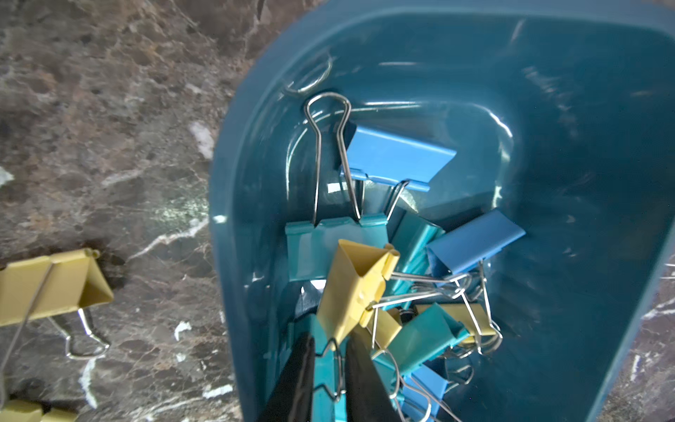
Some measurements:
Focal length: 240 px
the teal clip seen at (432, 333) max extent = 0.038 meters
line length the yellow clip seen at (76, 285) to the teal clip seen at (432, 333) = 0.170 meters
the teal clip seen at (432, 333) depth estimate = 0.127 meters
